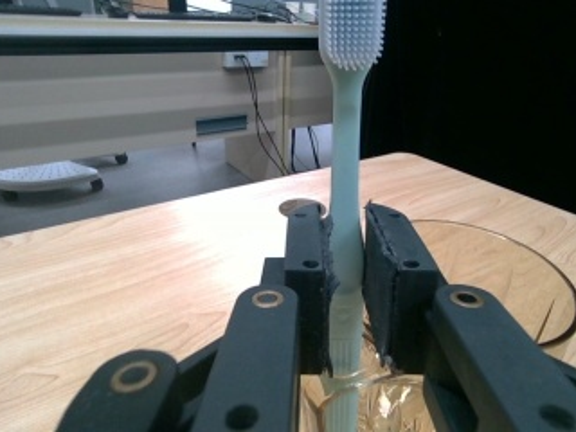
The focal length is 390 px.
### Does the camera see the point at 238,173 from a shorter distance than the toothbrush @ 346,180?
No

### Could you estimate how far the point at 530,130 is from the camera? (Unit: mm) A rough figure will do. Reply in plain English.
The depth of the point at 530,130 is 1097 millimetres.

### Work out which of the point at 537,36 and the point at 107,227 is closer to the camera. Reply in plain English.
Depth-wise, of the point at 537,36 and the point at 107,227, the nearer is the point at 107,227.

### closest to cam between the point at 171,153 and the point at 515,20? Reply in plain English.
From the camera's viewpoint, the closer of the point at 171,153 and the point at 515,20 is the point at 515,20.

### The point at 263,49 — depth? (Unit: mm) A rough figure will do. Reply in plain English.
In this image, the depth of the point at 263,49 is roughly 1152 millimetres.

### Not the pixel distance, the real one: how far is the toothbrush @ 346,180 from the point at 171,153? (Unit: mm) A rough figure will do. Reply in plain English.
Measured point to point, the toothbrush @ 346,180 and the point at 171,153 are 2297 millimetres apart.

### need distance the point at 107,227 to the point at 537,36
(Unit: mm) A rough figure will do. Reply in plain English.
The distance from the point at 107,227 to the point at 537,36 is 1201 millimetres.

